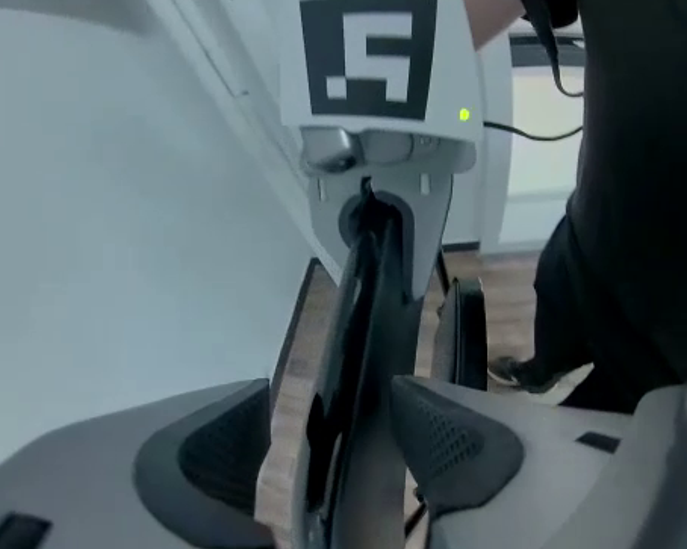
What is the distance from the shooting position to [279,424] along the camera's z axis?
1.07 metres

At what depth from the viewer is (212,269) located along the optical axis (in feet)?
2.87

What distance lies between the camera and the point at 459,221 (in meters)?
1.09

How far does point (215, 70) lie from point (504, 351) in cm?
155.6

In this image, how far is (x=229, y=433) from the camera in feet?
0.20

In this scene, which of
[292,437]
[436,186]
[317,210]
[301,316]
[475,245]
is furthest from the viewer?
[301,316]

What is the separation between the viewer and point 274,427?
1.07 m

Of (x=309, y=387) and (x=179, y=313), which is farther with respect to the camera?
(x=309, y=387)

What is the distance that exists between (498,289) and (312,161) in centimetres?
130.7

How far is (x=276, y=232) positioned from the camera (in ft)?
4.14

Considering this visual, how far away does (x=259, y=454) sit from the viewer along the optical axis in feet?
0.25

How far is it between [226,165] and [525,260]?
65.21 inches

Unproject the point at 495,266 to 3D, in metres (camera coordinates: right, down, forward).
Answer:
(0.855, -0.040, 1.163)

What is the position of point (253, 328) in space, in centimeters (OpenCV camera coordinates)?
(-44.3, 27.2, 106.8)

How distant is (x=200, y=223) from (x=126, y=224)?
29.4 cm

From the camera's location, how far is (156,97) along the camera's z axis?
23.38 inches

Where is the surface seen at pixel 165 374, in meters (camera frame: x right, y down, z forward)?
(-0.627, 0.360, 0.651)

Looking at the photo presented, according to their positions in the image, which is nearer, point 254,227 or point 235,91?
point 235,91

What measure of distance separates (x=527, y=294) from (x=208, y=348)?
154.4 cm

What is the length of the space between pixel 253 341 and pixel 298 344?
0.32 meters

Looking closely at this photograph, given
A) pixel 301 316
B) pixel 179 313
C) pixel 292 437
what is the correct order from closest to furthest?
pixel 179 313
pixel 292 437
pixel 301 316

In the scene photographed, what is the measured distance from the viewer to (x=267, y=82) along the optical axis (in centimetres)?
53.3

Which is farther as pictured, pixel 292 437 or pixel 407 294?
pixel 292 437
